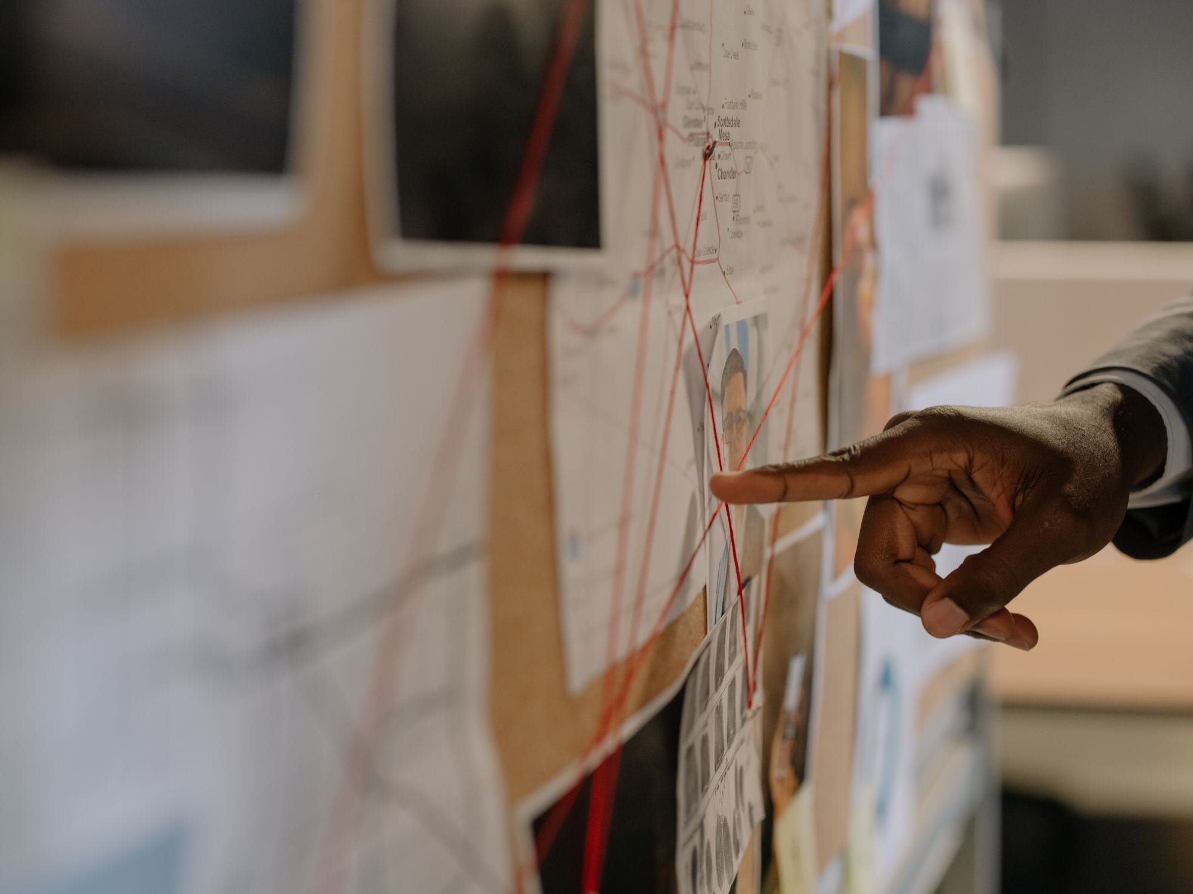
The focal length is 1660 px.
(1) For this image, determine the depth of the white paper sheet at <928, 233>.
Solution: 894 millimetres
